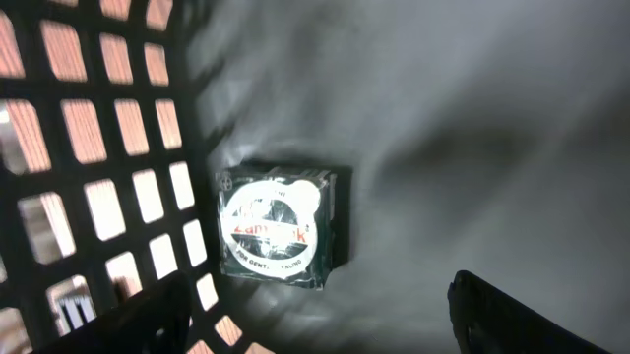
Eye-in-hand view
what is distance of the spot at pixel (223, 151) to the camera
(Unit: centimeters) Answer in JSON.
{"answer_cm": 19.9}

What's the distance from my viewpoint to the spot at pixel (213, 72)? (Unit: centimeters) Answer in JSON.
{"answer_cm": 18.9}

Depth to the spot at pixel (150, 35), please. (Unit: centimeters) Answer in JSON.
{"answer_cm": 16.5}

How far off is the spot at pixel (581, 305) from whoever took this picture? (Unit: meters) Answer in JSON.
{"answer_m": 0.154}

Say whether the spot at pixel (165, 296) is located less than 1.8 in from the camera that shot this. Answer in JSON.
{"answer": false}

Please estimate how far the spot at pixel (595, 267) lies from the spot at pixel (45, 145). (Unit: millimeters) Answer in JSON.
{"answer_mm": 246}

